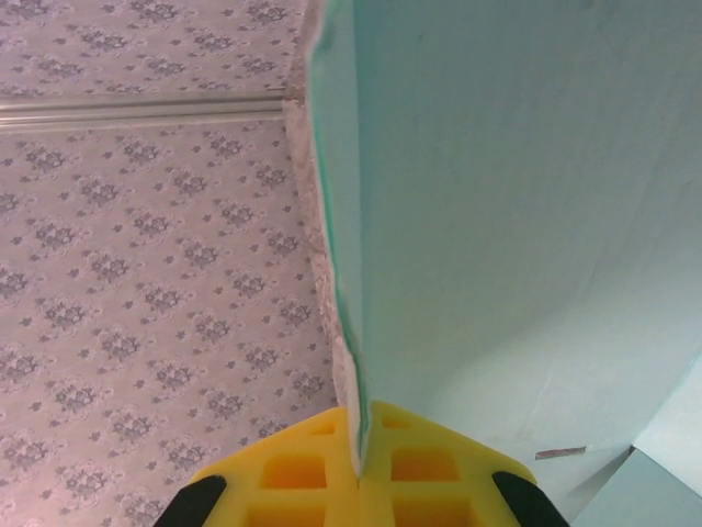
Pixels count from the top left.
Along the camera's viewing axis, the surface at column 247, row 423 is 25 in out.
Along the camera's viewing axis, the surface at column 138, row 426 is 24 in out.
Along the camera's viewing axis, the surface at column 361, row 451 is 3 in out.
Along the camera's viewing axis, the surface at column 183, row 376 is 25 in out.
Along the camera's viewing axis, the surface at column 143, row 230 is 25 in out.
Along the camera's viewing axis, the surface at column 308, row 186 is 23 in out.
